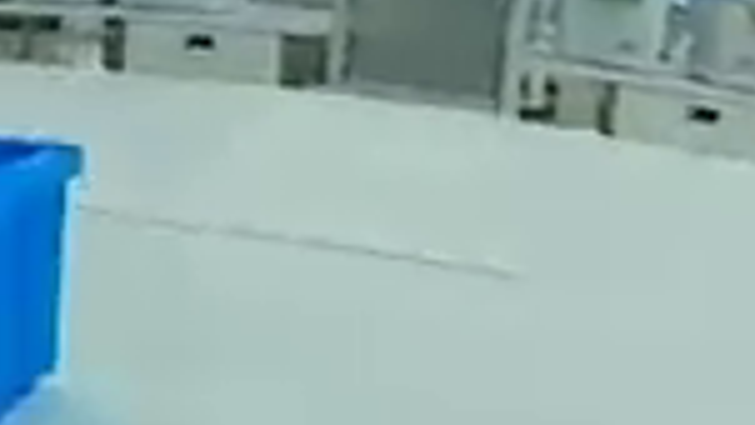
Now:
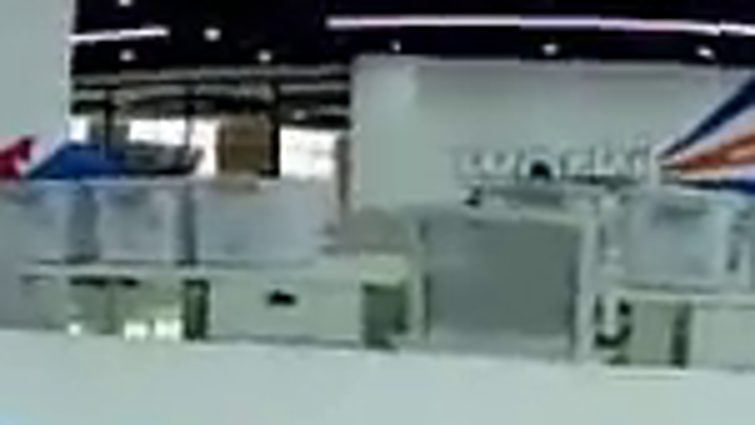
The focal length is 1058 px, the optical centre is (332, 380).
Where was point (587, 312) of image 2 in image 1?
[513, 84]
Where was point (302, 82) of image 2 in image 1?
out of view
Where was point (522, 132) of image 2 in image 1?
out of view
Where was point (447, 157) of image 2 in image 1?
out of view
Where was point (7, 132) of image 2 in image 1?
out of view
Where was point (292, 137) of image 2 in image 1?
out of view
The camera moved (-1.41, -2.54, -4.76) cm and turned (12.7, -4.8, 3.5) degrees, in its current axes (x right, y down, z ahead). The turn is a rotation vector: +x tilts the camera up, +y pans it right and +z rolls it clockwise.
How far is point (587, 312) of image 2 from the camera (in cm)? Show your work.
In image 1: (513, 84)
Lens distortion: too large to triangulate
Depth ≈ 233.7 cm
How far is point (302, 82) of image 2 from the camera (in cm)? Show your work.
In image 1: out of view, so can't triangulate
Depth ≈ 505.8 cm
